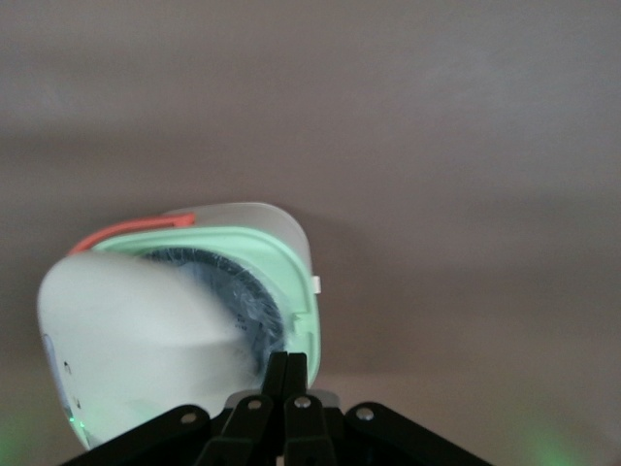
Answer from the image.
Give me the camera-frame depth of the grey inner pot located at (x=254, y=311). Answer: Roughly 230 mm.
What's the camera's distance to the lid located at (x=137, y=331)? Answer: Roughly 178 mm.
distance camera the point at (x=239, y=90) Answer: Roughly 386 mm.
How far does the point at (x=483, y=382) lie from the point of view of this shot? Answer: Roughly 475 mm.
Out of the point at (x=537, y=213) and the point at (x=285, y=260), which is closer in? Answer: The point at (x=285, y=260).
